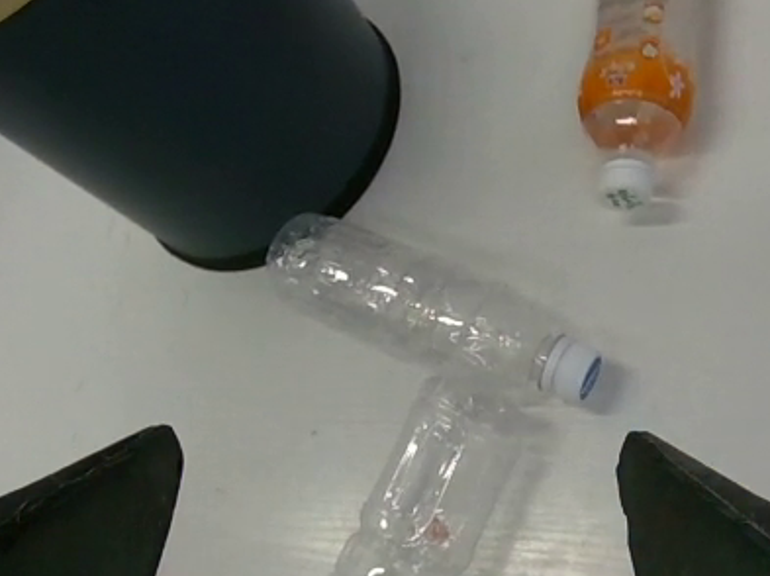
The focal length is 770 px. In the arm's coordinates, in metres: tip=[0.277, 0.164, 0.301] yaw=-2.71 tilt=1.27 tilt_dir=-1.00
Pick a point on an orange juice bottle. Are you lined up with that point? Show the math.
Orange juice bottle: pixel (635, 100)
Spot straight below the gripper: (646, 573)
Offset right in the picture ≈ 0.029 m
Offset up in the picture ≈ 0.238 m
Picture right, in the arm's axes = (cos(yaw), sin(yaw)) = (cos(-2.71), sin(-2.71)) = (-0.908, -0.418)
Picture up, in the arm's axes = (-sin(yaw), cos(yaw)) = (0.418, -0.908)
Move = offset right · picture right + offset up · picture up = 0.029 · (-0.908, -0.418) + 0.238 · (0.418, -0.908) = (0.073, -0.228) m
Target = tip + move = (0.277, 0.164) + (0.073, -0.228) = (0.350, -0.064) m
Distance to move = √(0.073² + (-0.228)²) = 0.239 m
Lined up (within 0.02 m)? 0.239 ≥ 0.02, so no
